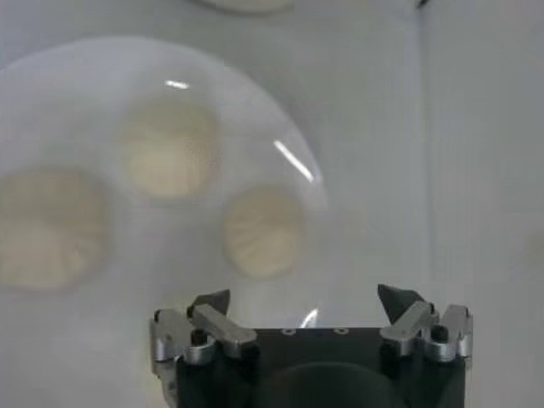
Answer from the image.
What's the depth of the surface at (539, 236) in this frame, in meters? That's 0.367 meters.
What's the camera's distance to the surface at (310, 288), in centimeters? It's 35.9 centimeters away.
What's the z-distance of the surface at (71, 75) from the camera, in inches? I'd estimate 10.6 inches.
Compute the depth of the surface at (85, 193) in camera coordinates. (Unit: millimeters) About 280 millimeters.
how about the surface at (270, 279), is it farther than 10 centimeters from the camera yes
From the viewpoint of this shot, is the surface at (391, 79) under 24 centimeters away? no
